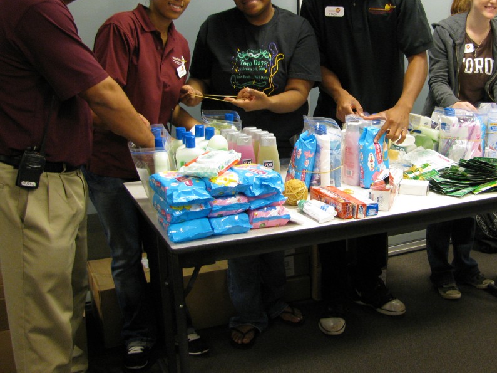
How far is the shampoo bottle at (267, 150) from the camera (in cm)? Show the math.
Opposite edges: (268, 133), (268, 168)
Physical span ≈ 13.1 cm
Span in the image = 168 − 133 = 35 px
Focal length ≈ 530 px
Depth = focal length × physical span / span in the image = 530 × 13.1 / 35 = 198.4 cm
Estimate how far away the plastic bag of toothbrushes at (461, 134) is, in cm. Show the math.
Opposite edges: (457, 109), (457, 161)
Physical span ≈ 23.0 cm
Span in the image = 161 − 109 = 52 px
Depth = focal length × physical span / span in the image = 530 × 23.0 / 52 = 234.4 cm
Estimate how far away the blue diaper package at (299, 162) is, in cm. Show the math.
Opposite edges: (308, 131), (296, 179)
Physical span ≈ 18.3 cm
Span in the image = √((308 − 296)² + (179 − 131)²) = 49 px
Depth = focal length × physical span / span in the image = 530 × 18.3 / 49 = 197.9 cm
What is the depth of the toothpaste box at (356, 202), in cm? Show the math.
Opposite edges: (326, 187), (378, 212)
Physical span ≈ 19.0 cm
Span in the image = √((378 − 326)² + (212 − 187)²) = 58 px
Depth = focal length × physical span / span in the image = 530 × 19.0 / 58 = 173.6 cm
